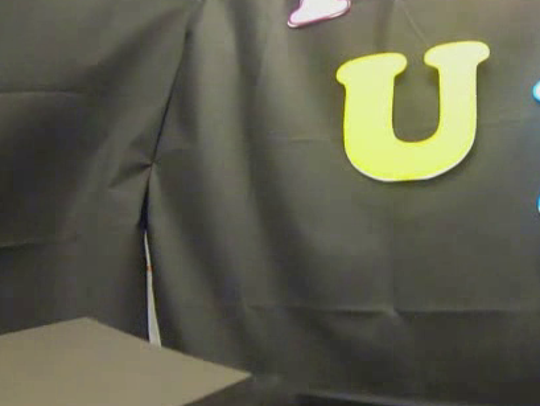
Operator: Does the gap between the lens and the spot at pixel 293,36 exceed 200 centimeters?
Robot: No
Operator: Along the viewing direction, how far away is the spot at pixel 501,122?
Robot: 68.3 centimeters or so.
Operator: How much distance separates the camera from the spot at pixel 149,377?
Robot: The spot at pixel 149,377 sits about 36.7 centimeters away.
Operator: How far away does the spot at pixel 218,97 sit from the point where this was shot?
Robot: 106.7 centimeters or so.
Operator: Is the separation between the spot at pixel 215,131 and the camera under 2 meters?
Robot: Yes
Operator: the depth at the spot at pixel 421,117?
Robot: 79.1 centimeters from the camera.
